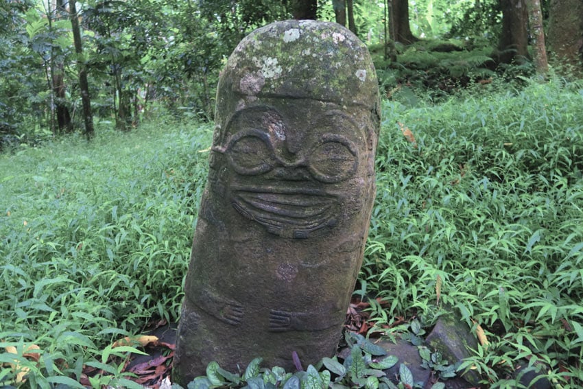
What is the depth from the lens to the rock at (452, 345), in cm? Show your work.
Edge pixels: (428, 334), (478, 382)
True size parallel to the image plane ≈ 36.9 cm
Size in pixels = sqrt((478 - 428)^2 + (382 - 334)^2) = 69 px
Focal length ≈ 460 px
Distance = focal length * true size / size in pixels = 460 * 36.9 / 69 = 246.0 cm
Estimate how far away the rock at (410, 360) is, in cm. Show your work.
Edge pixels: (377, 342), (427, 388)
True size parallel to the image plane ≈ 35.8 cm
Size in pixels = sqrt((427 - 377)^2 + (388 - 342)^2) = 68 px
Distance = focal length * true size / size in pixels = 460 * 35.8 / 68 = 242.2 cm
